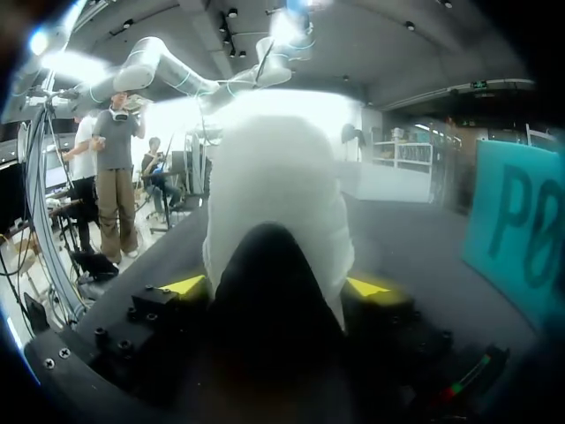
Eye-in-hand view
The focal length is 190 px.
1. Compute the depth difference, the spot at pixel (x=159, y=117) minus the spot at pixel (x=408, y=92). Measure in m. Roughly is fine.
0.7
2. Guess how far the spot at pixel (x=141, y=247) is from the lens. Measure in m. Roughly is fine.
1.7
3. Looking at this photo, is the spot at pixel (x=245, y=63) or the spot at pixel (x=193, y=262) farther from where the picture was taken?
spot at pixel (x=245, y=63)
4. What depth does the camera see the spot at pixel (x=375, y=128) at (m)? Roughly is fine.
4.4
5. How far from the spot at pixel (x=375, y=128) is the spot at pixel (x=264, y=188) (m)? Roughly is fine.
5.8
